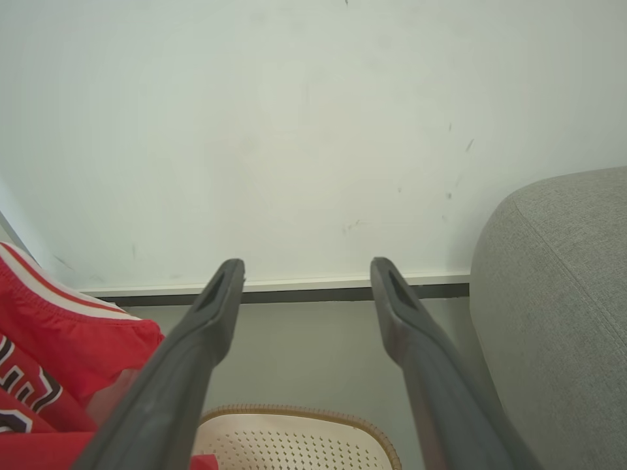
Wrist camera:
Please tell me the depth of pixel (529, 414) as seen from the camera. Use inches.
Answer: Depth: 11.6 inches.
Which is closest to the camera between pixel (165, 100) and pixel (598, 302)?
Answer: It's pixel (598, 302).
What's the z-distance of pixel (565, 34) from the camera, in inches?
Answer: It's about 17.4 inches away.
